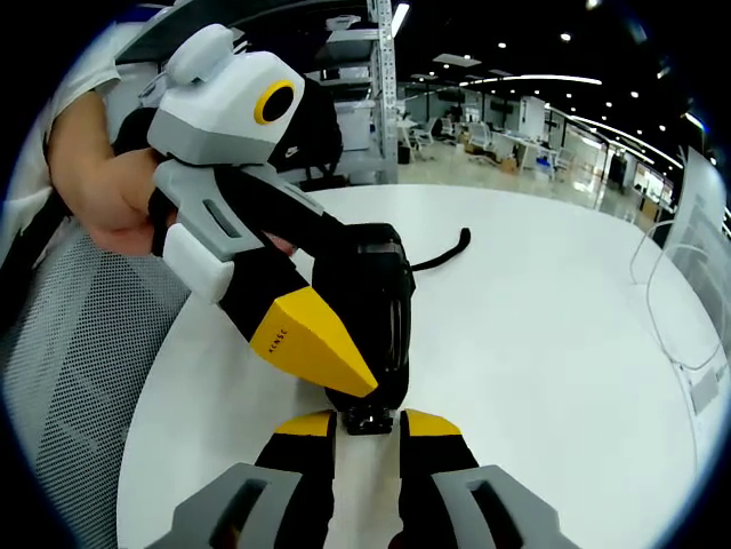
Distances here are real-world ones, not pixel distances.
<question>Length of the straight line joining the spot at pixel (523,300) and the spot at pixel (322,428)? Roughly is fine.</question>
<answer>20 centimeters.</answer>
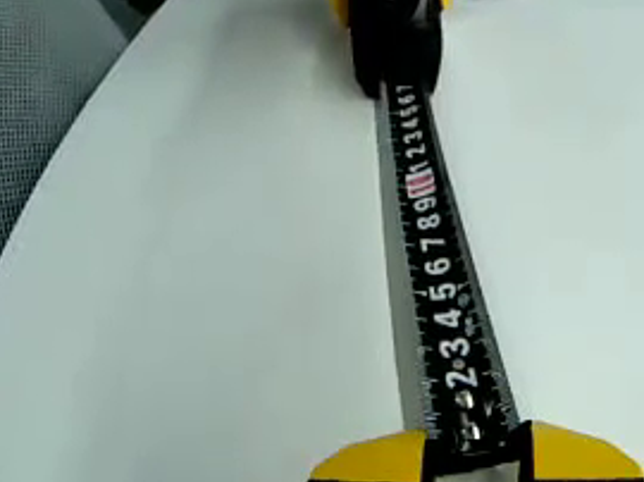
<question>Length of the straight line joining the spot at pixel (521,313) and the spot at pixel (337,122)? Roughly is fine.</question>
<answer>13 centimeters.</answer>
